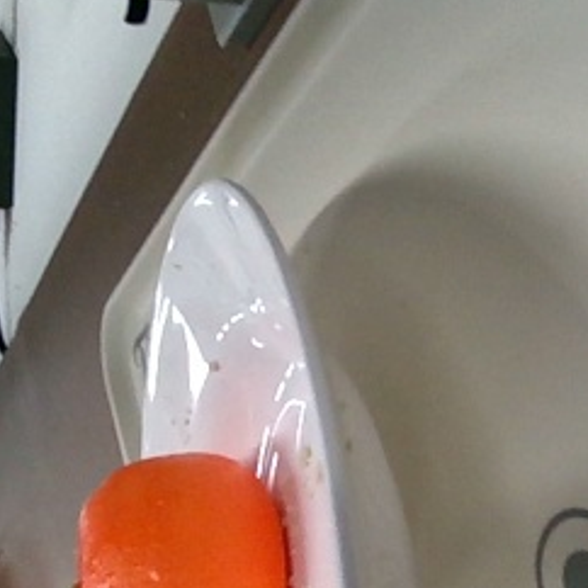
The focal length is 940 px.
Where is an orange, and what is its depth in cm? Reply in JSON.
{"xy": [183, 550], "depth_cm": 23.8}
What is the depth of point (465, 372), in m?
0.24
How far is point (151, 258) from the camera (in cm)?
39.3
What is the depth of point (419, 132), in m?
0.24
